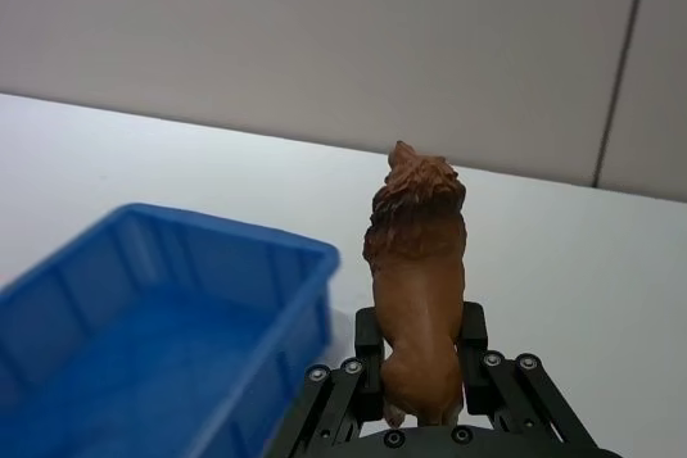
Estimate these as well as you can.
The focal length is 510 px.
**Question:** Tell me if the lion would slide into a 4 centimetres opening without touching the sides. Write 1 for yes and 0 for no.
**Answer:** 1

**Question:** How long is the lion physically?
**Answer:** 7.8 centimetres

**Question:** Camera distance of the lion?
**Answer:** 15.6 centimetres

